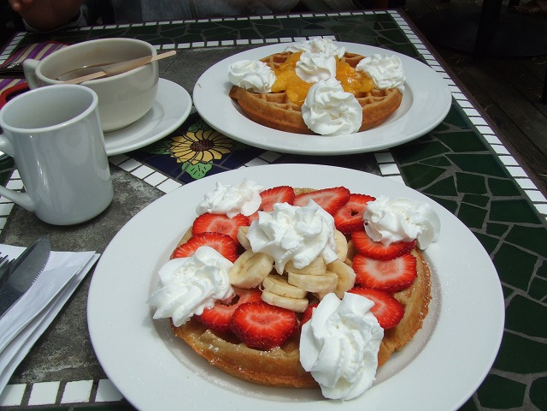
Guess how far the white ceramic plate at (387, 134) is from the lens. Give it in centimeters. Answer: approximately 73.8cm
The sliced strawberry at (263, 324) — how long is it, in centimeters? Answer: approximately 4.5cm
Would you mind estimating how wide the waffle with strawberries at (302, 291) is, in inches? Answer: approximately 7.1in
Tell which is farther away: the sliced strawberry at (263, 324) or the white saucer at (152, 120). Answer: the white saucer
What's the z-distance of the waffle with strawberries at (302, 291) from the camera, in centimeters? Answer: approximately 55.4cm
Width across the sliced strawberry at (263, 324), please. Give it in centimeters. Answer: approximately 3.1cm
